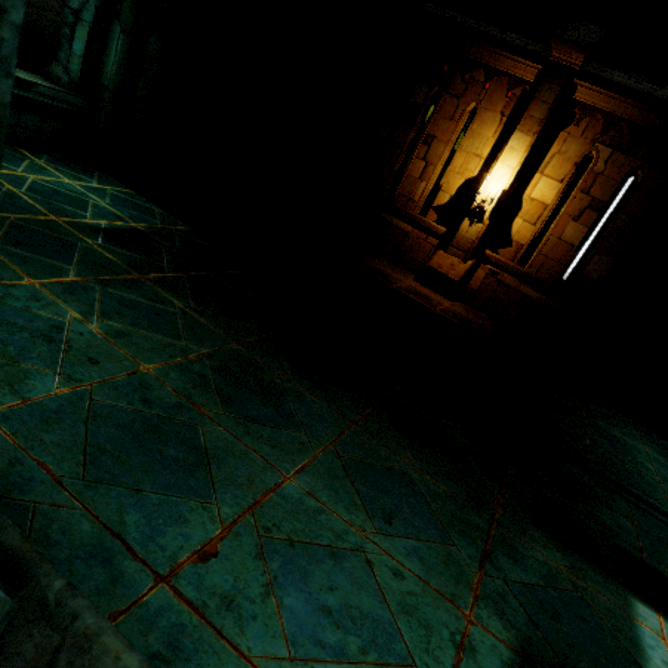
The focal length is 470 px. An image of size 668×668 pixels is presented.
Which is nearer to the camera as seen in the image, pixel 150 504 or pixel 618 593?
pixel 150 504

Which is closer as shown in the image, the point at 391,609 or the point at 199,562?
the point at 199,562

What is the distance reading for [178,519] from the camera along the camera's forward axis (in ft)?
7.68

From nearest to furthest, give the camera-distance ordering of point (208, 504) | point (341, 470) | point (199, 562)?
point (199, 562)
point (208, 504)
point (341, 470)

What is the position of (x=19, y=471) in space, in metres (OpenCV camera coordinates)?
(-1.50, 0.66, 2.19)

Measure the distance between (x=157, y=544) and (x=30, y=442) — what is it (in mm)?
871

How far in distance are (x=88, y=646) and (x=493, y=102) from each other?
1222cm

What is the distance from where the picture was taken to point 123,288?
173 inches

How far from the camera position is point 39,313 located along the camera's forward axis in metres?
3.43

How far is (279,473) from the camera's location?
9.86 feet

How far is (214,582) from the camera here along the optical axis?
2109 millimetres

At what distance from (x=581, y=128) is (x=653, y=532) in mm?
8629

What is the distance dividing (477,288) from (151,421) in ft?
32.3

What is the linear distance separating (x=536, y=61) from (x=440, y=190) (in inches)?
121

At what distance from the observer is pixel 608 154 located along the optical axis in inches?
400

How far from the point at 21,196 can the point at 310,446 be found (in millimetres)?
4473

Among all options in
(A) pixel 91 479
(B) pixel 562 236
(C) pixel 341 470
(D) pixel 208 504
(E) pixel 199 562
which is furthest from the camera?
(B) pixel 562 236

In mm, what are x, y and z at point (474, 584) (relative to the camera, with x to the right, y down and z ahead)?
(870, 1560, 2873)

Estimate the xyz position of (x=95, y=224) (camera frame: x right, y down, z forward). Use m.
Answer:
(-2.78, -1.26, 5.54)

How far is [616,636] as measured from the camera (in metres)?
3.02

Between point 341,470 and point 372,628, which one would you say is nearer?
point 372,628

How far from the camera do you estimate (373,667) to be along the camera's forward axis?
2.08 m

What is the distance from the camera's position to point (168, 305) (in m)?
4.46
